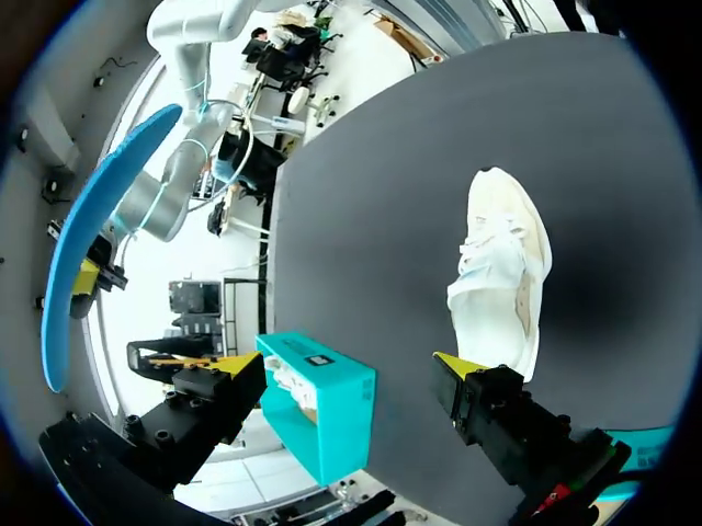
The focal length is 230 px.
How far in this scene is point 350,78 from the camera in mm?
1880

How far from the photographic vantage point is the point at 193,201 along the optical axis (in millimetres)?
2370

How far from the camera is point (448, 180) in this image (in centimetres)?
33.5

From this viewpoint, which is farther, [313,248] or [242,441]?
[242,441]

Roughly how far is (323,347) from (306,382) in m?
0.105

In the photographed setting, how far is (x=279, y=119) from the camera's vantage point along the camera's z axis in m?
2.396

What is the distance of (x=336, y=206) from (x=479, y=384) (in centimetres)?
55.4

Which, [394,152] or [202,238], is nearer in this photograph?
[394,152]

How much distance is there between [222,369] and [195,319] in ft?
8.791

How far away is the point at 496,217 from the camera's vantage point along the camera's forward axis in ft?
0.683

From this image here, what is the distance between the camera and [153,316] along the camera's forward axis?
2054 millimetres

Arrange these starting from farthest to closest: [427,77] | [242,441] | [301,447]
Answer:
[242,441] → [301,447] → [427,77]

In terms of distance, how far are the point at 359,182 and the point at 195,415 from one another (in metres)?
0.527

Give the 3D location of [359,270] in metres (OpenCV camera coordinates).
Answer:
(0.022, 0.003, 0.496)

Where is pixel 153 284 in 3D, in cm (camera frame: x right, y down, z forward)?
(-239.1, 18.9, 207.5)

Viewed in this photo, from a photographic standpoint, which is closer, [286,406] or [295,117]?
[286,406]

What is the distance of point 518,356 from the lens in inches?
6.91

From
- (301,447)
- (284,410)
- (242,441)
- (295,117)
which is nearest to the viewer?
(301,447)

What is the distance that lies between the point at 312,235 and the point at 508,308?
568 mm

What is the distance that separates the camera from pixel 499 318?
0.188m

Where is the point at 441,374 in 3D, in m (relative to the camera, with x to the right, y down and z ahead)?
(0.040, 0.045, 0.087)

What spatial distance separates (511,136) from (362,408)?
559 mm

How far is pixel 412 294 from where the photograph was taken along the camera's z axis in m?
0.386
